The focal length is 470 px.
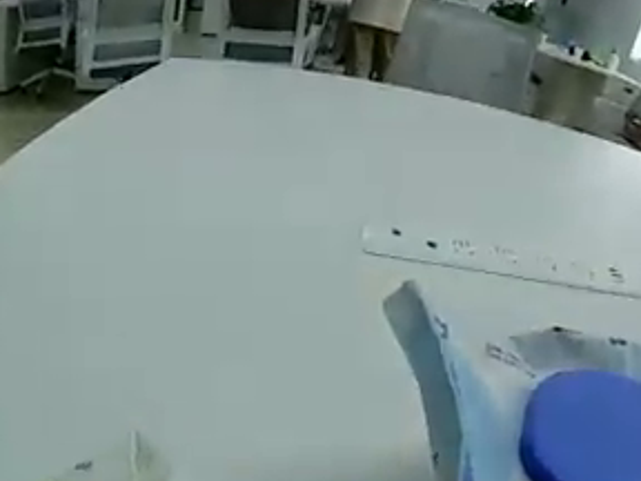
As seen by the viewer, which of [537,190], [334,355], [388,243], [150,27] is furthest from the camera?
[150,27]

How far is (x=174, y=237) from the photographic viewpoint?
1.236ft

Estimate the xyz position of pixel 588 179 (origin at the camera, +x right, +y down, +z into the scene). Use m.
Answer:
(0.399, -0.103, 0.627)

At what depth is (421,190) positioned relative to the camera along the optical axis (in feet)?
1.626

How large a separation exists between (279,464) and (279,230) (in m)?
0.216

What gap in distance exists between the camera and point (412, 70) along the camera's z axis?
147.6cm

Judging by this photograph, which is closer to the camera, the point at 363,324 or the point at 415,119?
the point at 363,324

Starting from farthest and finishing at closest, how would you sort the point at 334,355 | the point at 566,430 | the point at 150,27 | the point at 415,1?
the point at 150,27
the point at 415,1
the point at 334,355
the point at 566,430

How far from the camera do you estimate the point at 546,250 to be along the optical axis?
0.420m

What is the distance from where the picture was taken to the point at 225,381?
26.1cm

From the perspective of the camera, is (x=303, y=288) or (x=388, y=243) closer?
(x=303, y=288)

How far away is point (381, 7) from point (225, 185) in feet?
7.442

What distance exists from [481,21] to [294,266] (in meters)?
1.381

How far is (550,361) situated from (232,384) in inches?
6.83

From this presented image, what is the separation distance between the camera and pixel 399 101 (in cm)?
78.8

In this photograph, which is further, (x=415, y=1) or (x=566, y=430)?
(x=415, y=1)

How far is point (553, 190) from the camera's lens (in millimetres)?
558

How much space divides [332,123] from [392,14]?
80.81 inches

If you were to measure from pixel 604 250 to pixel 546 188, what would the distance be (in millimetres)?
145

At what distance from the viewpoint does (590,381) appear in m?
0.163

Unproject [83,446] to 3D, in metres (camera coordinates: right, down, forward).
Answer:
(-0.135, 0.100, 0.213)

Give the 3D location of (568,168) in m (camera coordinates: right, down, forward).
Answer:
(0.373, -0.121, 0.646)

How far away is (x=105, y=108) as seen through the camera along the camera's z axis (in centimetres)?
63.2
